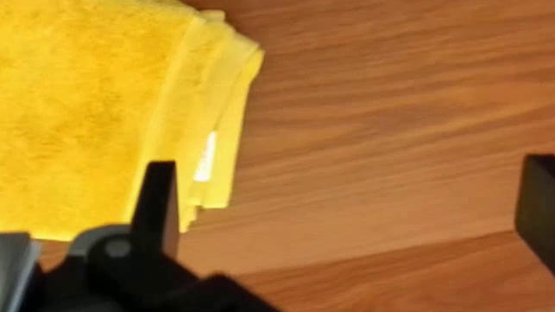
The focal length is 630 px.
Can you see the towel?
yep
